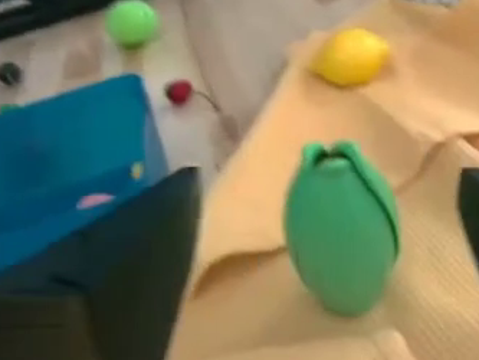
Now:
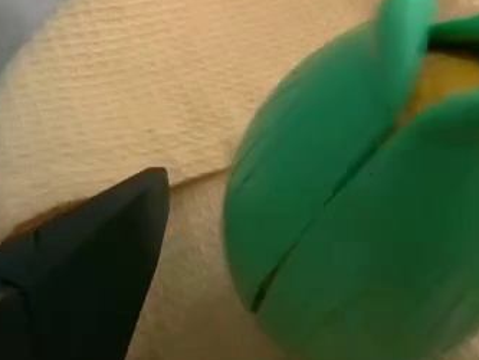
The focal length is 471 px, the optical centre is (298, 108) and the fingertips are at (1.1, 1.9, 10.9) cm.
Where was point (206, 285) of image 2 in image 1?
[293, 288]
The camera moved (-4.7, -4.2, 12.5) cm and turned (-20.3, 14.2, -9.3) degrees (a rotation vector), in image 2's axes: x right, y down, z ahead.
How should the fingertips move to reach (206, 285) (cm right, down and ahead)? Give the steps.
Match in image 1: (293, 288)
Lens distortion: small
With the camera's turn undone = (293, 288) rotated by (20.3, -14.2, 9.3) degrees = (162, 104)
Parallax in y = 104 − 285 = -181 px
Pixels from centre = 104 − 108 = -4 px
Depth = (focal length × move down − pixels from centre × move ahead) / parallax = (471 × (-4.2) − (-4) × 12.5) / (-181) = (-1978.2 − (-50)) / (-181) = -1928.2 / (-181) = 10.7 cm
Right of the camera = (x − centre x) × depth / focal length = (206 − 298) × 10.7 / 471 = -2.1 cm
Down from the camera = (y − centre y) × depth / focal length = (285 − 108) × 10.7 / 471 = 4.0 cm
Offset = (right, down, depth) − fingertips = (-2.1, 4.0, 10.7) − (1.1, 1.9, 10.9) = (-3.2, 2.1, -0.2) cm
Between the fingers? no
